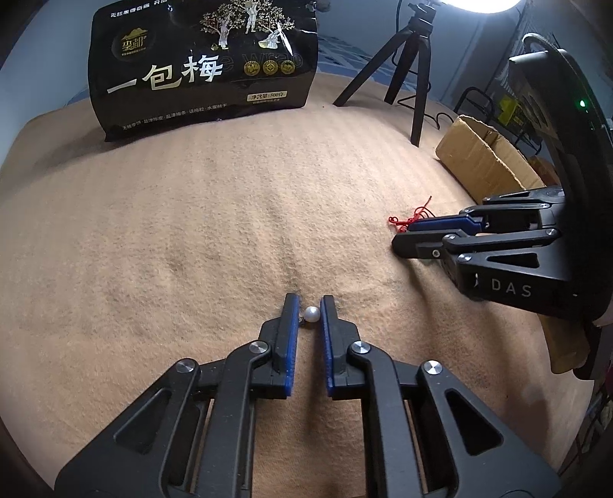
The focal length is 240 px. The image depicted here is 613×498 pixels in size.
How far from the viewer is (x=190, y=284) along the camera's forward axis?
115mm

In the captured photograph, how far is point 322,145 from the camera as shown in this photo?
209mm

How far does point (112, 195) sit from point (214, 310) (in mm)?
126

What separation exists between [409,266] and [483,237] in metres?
0.061

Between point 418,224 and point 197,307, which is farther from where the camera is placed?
point 418,224

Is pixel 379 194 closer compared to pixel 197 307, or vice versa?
pixel 197 307

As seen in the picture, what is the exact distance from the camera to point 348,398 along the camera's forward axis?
0.068 meters

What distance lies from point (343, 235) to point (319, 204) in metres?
0.029

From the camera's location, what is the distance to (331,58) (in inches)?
21.36

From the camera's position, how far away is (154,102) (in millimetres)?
154

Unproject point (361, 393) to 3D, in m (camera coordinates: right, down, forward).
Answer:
(0.019, 0.052, 0.067)

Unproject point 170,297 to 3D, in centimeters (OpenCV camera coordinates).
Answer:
(-7.3, 3.0, 10.8)

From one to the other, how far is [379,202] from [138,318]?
18.2 cm

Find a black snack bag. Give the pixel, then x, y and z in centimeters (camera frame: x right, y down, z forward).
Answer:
[203, 65], at (-9.5, -16.2, 15.7)

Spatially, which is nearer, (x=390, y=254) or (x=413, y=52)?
(x=390, y=254)

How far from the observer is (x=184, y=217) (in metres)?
0.137

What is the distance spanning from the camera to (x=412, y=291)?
14.0 cm

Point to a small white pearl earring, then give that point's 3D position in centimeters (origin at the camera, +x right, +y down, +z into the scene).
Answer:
[311,315], at (0.2, 3.7, 11.6)

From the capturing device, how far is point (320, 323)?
11.8cm
